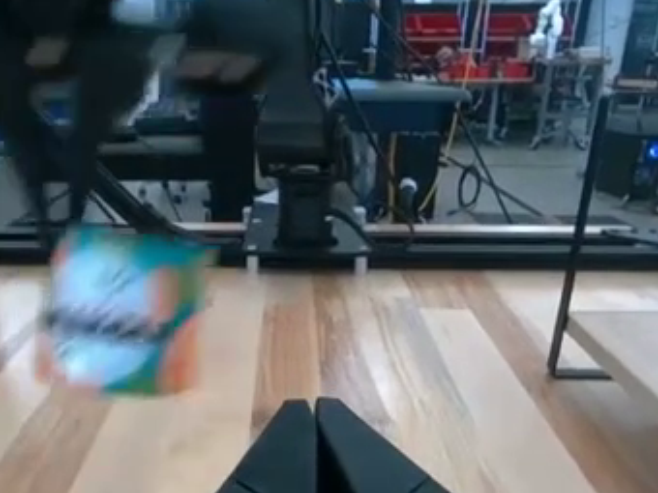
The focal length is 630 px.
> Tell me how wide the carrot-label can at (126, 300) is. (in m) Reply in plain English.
To fit around the carrot-label can at (126, 300), the fingers should spread 0.057 metres.
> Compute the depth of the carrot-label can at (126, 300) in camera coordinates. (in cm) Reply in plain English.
The carrot-label can at (126, 300) is at a depth of 23.1 centimetres.
